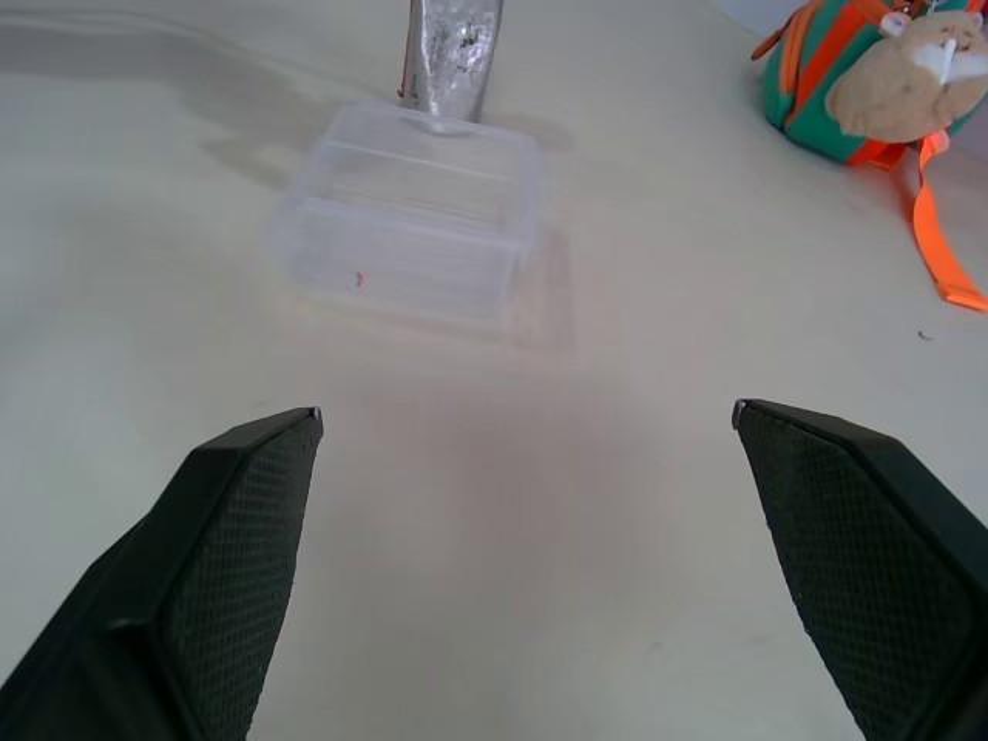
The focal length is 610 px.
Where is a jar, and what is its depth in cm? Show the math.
Position in the image: (451, 48)
Edges: (407, 50), (491, 61)
Apparent size = √((491 − 407)² + (61 − 50)²) = 85 px
Physical size ≈ 5.0 cm
Distance from the camera = focal length × physical size ÷ apparent size = 610 × 5.0 ÷ 85 = 35.9 cm
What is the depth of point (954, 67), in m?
0.405
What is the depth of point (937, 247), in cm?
43.0
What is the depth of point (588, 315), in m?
0.294
